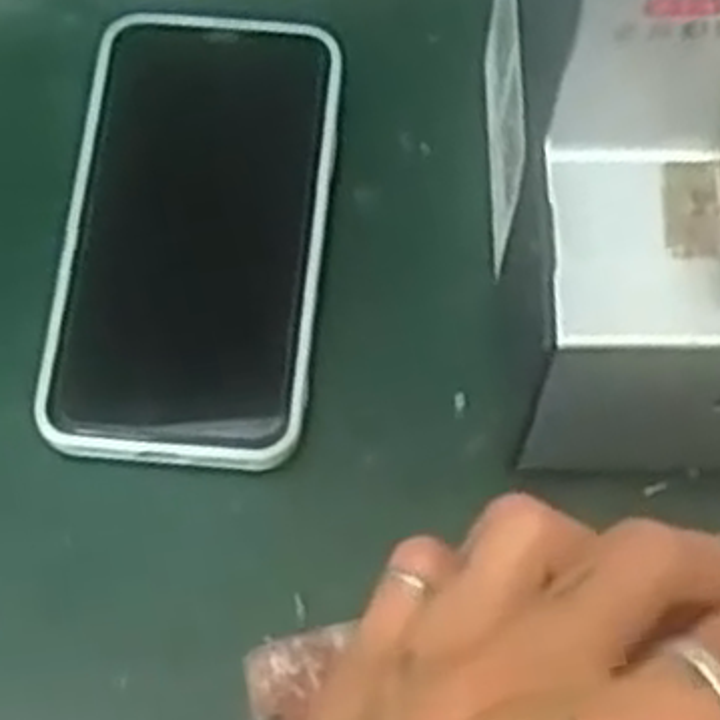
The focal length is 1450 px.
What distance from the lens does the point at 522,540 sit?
1.036 feet

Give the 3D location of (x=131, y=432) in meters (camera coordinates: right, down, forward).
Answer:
(-0.063, 0.020, 0.401)

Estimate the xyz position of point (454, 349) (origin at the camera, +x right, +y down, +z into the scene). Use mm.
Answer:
(28, -3, 428)

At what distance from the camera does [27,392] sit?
406 mm

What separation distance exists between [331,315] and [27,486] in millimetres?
102

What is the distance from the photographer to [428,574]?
32.5 cm

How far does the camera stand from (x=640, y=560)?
30.8 centimetres

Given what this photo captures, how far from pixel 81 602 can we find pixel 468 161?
181mm

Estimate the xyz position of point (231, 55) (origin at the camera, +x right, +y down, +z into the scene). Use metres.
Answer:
(-0.039, -0.093, 0.458)

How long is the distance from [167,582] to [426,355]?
10.1 centimetres

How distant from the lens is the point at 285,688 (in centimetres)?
33.5

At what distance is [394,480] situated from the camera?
405mm

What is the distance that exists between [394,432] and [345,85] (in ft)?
0.389

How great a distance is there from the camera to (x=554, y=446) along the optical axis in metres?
0.406

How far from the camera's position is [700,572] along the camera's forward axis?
1.020 ft

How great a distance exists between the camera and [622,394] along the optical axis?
0.409 meters
